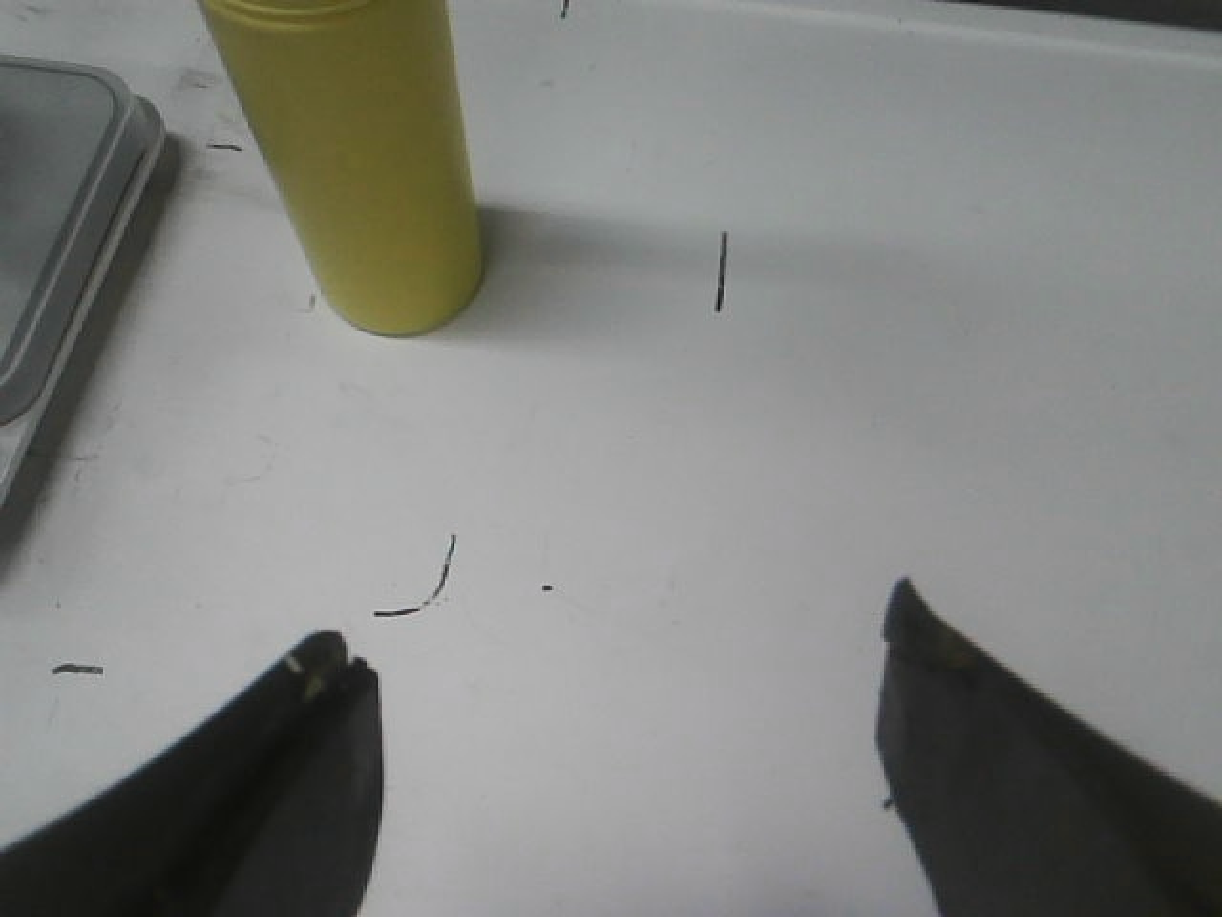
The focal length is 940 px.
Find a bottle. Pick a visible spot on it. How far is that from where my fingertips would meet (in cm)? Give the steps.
Where the fingertips would meet: at (629, 694), depth ≈ 11.7 cm
Bottle: at (346, 85), depth ≈ 24.2 cm
Forward = object depth − fingertip depth = 24.2 − 11.7 = 12.5 cm
Right of the fingertips ≈ -6.9 cm
Down from the fingertips ≈ -12.2 cm
Straight-line distance = √(forward² + right² + down²) = √(12.5² + (-6.9)² + (-12.2)²) = 18.8 cm
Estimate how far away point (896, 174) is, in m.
0.39
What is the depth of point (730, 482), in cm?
33.1
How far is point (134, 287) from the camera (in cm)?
35.6
